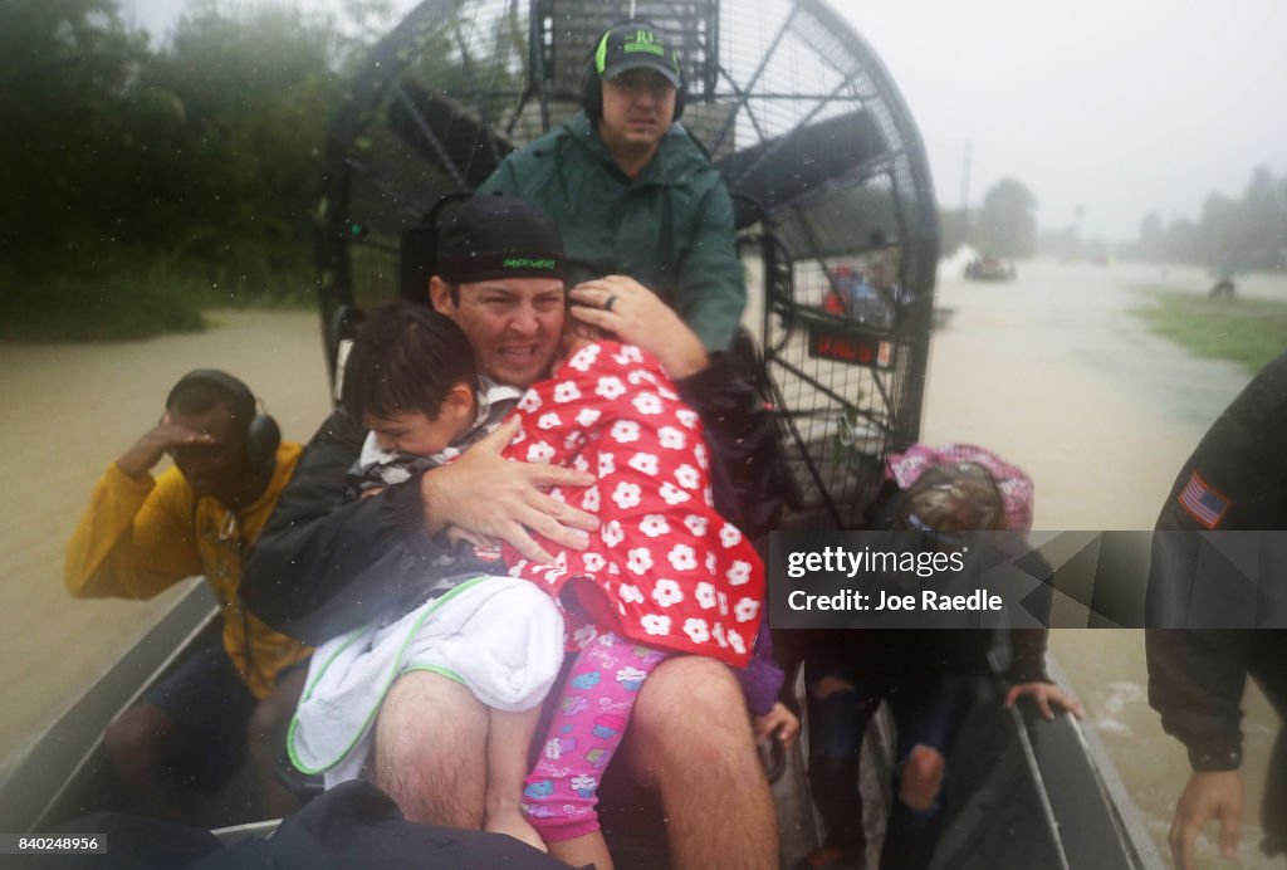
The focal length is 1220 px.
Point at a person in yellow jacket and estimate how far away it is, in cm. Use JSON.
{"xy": [172, 551], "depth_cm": 214.4}
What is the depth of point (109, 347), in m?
1.907
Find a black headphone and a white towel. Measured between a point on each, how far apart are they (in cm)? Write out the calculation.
Black headphone: pixel (241, 411), depth: about 197.6 cm
White towel: pixel (436, 641), depth: about 175.0 cm
Offset across the image: about 48.9 cm
Depth offset = 197.6 - 175.0 = 22.6 cm
Straight-line distance = sqrt(offset across the image^2 + depth offset^2) = sqrt(48.9^2 + 22.6^2) = 53.9 cm
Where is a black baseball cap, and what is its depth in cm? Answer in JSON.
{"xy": [498, 242], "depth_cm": 177.8}
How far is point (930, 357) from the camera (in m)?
1.993
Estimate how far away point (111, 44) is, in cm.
186.7
